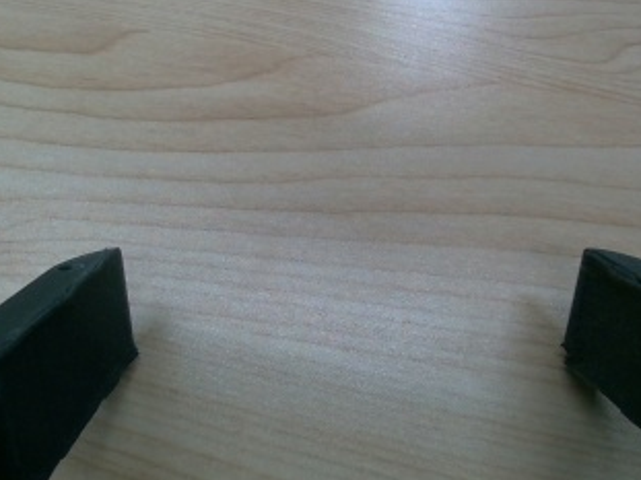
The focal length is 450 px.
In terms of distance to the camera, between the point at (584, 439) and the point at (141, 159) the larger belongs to the point at (141, 159).
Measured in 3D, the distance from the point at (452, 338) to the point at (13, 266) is 11.6 centimeters.
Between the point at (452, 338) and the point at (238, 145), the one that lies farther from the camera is the point at (238, 145).
